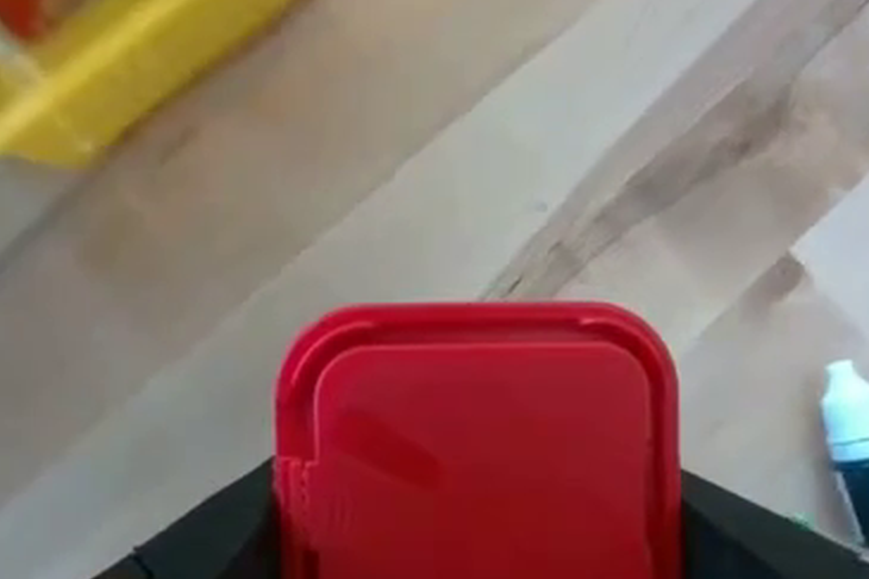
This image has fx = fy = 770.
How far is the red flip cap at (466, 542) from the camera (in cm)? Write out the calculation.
Physical span ≈ 4.6 cm
Edge pixels: (283, 546), (683, 538)
Apparent span = √((683 - 283)² + (546 - 538)²) = 400 px
Distance = focal length × physical span / apparent span = 770 × 4.6 / 400 = 8.9 cm
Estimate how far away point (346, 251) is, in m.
0.21
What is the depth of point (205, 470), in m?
0.20
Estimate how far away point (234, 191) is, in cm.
20.6
